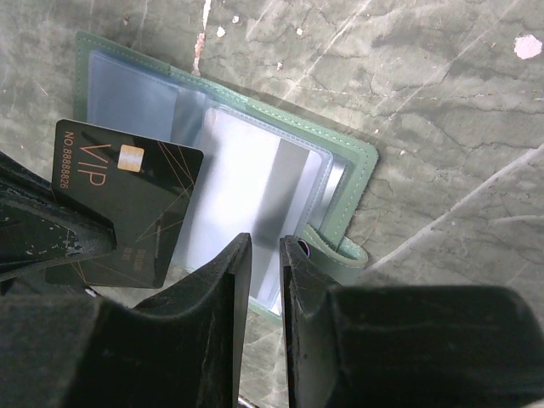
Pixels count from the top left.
The surface at (166, 57) closer than the surface at (480, 164)? Return a boolean. false
What is the distance between the camera and the surface at (226, 233)? The camera is 6.6 inches from the surface at (226, 233).
For this image, determine the depth of the surface at (194, 260). It's 7.2 inches away.
How long would a straight line from the surface at (480, 164) to the surface at (323, 234) be? Around 2.6 inches.
The surface at (323, 234) is less than 10 inches from camera, true? Return a boolean. true
Looking at this photo, what's the depth of the surface at (370, 270)? Approximately 5.8 inches.
From where this photo was taken, how far away is the surface at (336, 167)? 5.4 inches, roughly.
If you measured straight from the surface at (194, 260) to the surface at (166, 57) with a ruler, what would you get? It comes to 4.1 inches.
